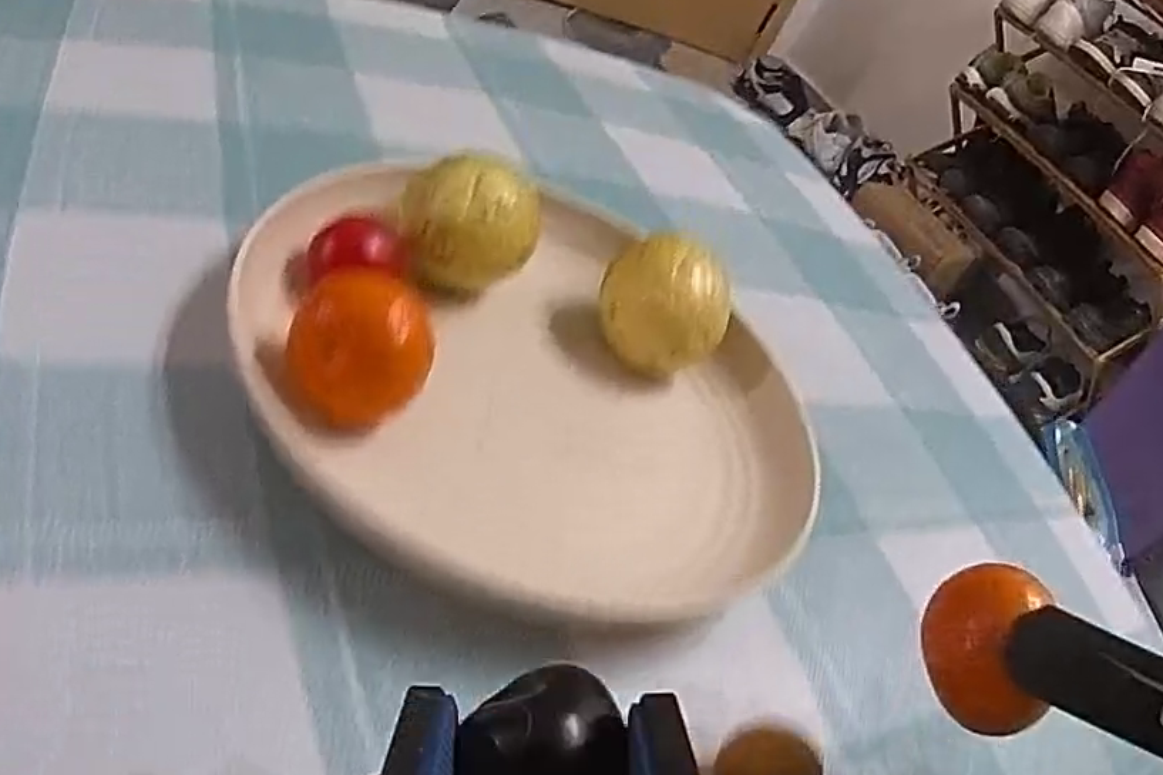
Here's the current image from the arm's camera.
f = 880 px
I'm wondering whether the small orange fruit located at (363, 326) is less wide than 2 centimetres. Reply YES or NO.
NO
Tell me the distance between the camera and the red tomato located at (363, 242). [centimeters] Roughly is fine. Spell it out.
thirty centimetres
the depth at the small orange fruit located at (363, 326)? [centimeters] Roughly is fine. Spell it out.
twenty-six centimetres
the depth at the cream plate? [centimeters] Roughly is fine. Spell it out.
thirty centimetres
